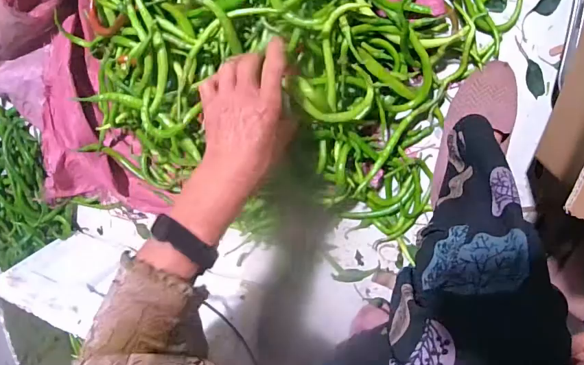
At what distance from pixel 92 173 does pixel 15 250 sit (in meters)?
0.365

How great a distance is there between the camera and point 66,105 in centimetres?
65.3

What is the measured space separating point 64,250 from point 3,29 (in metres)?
0.428

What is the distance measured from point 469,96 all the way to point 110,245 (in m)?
0.698

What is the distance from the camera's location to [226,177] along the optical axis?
38.0cm

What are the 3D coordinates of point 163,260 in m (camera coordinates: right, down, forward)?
(-0.111, 0.068, 0.350)

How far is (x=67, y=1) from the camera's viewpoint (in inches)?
24.74

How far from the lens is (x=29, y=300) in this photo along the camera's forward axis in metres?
0.562

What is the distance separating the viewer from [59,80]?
2.144ft

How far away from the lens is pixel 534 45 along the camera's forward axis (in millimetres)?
519

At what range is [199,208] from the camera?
374mm

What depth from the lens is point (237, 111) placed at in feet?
1.321

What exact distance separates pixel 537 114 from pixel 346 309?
0.430 m

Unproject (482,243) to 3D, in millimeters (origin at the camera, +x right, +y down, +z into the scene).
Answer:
(124, 41, 253)

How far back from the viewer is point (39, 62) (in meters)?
0.663

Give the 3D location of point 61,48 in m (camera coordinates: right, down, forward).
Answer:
(-0.410, -0.232, 0.640)
